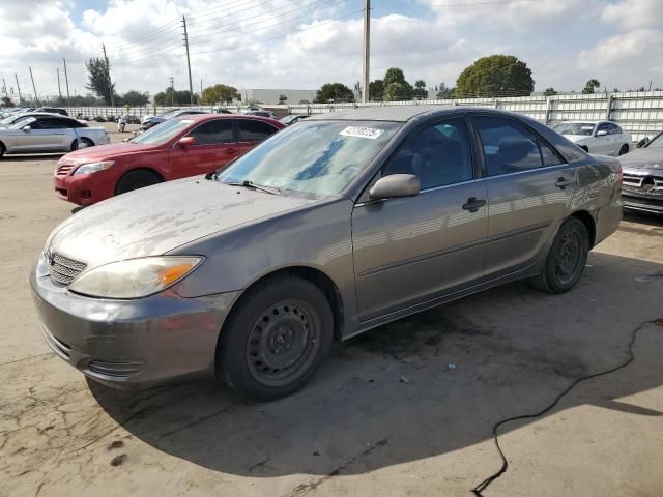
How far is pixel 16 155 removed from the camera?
1911cm

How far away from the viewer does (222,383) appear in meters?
3.16

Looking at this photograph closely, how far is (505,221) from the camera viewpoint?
3.94m

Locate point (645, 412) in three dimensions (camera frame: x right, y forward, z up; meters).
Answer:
(1.76, 2.88, -0.92)

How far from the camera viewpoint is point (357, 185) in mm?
3189

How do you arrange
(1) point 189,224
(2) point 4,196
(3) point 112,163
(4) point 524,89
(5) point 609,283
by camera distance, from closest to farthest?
(1) point 189,224 → (5) point 609,283 → (3) point 112,163 → (2) point 4,196 → (4) point 524,89

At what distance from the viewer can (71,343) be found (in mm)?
2602

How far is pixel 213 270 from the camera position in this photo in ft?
8.51

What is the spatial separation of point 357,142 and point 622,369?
2305 mm

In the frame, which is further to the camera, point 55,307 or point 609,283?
point 609,283

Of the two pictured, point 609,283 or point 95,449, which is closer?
point 95,449

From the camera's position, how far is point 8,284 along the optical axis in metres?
4.90

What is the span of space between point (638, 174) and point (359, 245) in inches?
242

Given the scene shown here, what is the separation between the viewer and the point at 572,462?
2479 mm

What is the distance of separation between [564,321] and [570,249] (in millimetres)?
876

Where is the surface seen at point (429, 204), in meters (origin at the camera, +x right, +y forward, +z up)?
(0.66, 3.46, 0.29)

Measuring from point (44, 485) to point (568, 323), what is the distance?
367cm

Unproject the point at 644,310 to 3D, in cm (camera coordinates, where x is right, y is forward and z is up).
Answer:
(266, 438, -52)

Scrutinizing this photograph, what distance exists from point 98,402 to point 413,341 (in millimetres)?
2106

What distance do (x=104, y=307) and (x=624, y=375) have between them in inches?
123

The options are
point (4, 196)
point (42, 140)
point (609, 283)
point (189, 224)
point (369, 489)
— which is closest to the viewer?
point (369, 489)

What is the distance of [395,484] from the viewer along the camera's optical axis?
92.1 inches

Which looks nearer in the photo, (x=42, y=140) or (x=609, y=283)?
(x=609, y=283)
